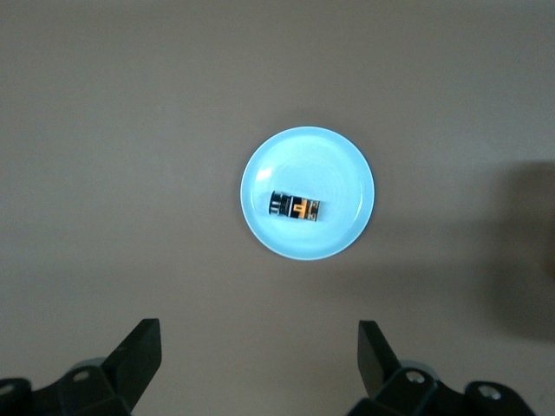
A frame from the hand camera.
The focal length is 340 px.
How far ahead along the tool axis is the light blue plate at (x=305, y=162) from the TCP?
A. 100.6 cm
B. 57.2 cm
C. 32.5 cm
C
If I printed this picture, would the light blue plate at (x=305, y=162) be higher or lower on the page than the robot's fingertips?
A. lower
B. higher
B
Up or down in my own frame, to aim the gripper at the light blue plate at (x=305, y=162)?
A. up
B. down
A
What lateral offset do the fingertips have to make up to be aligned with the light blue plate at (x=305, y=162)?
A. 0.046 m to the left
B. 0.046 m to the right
B
